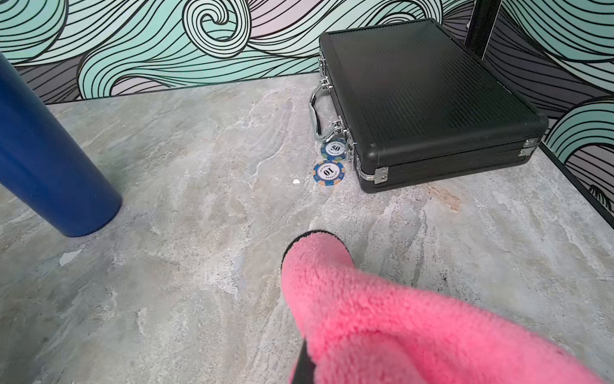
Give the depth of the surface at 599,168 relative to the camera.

334 mm

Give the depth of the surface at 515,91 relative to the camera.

324 mm

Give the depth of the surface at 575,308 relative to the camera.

233 mm

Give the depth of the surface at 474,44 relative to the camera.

517 mm

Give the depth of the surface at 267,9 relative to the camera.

493 mm

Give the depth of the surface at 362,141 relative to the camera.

297 mm

